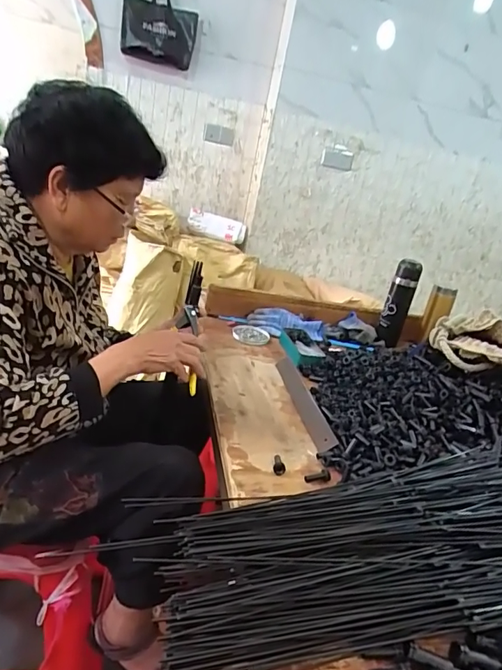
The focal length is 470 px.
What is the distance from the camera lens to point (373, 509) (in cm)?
60.4

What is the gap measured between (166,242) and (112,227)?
1.430 metres

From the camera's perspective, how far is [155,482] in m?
0.743

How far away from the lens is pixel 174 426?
105.0cm

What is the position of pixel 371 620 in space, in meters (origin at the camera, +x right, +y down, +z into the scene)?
(0.122, 0.290, 0.481)

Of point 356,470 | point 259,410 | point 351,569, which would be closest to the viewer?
point 351,569

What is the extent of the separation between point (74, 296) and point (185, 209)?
207.6 centimetres

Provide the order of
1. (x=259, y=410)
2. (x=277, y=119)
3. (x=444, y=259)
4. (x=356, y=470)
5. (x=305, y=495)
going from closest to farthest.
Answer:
1. (x=305, y=495)
2. (x=356, y=470)
3. (x=259, y=410)
4. (x=277, y=119)
5. (x=444, y=259)

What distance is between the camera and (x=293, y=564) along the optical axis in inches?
20.54

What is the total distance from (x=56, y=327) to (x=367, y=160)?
221.7 centimetres

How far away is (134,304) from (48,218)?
4.040 feet

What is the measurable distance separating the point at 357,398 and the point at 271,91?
2242mm

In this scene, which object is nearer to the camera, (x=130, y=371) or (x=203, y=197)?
(x=130, y=371)

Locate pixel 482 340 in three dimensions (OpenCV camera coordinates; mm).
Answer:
(536, 12, 1097)

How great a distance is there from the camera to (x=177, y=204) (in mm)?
2727

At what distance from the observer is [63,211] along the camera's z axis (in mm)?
728

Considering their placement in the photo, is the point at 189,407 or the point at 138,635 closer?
the point at 138,635

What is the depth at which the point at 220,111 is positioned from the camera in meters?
2.629

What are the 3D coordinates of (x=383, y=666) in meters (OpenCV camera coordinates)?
(0.126, 0.314, 0.448)

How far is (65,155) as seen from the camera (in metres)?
0.750

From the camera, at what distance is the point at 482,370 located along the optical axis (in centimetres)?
106.0

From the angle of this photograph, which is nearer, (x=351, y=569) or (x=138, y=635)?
(x=351, y=569)

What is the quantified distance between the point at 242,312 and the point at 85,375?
56.0cm
